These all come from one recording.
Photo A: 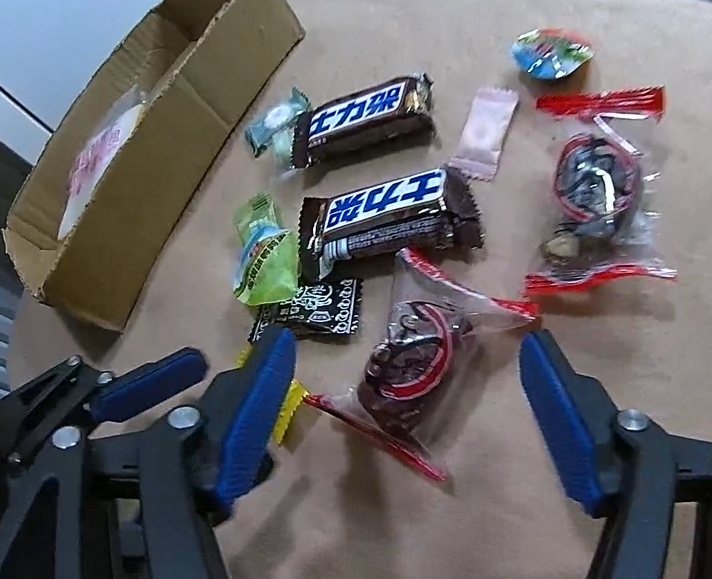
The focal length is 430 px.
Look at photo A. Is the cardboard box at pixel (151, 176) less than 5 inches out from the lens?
Nope.
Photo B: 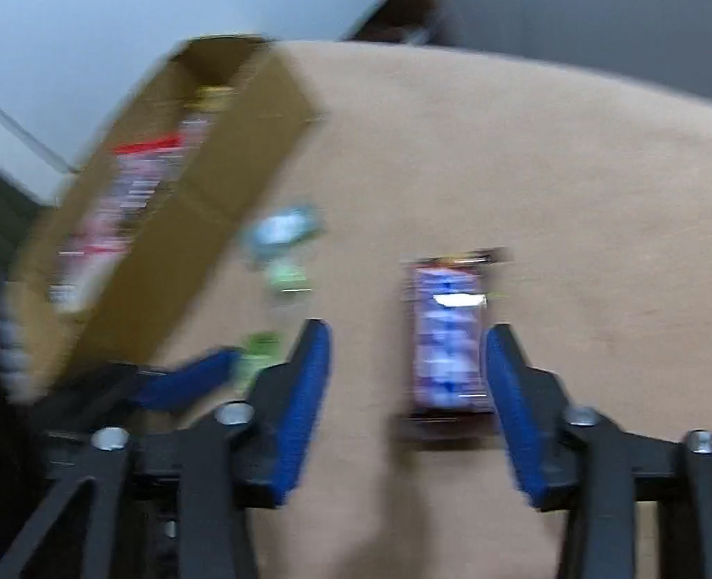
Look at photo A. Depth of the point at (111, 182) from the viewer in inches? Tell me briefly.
Somewhere near 7.8 inches.
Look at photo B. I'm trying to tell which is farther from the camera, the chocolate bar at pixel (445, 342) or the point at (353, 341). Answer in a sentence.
The farther one is the point at (353, 341).
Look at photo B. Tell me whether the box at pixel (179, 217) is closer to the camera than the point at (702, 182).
Nope.
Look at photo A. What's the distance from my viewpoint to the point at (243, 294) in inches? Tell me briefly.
About 7.3 inches.
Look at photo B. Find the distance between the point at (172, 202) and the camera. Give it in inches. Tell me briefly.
About 8.5 inches from the camera.
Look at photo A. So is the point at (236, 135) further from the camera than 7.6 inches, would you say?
Yep.
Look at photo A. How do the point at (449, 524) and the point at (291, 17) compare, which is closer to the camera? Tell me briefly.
Closer: the point at (449, 524)
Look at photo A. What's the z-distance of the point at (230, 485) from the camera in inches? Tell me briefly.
Around 2.9 inches.
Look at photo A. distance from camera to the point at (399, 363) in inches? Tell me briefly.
Approximately 5.4 inches.
